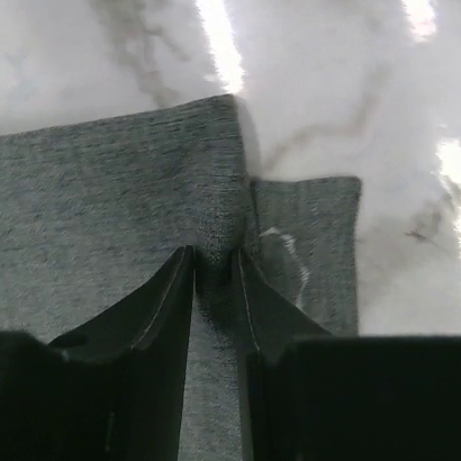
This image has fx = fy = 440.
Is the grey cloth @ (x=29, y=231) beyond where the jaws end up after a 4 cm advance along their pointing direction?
No.
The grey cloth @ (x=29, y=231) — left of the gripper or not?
Yes.
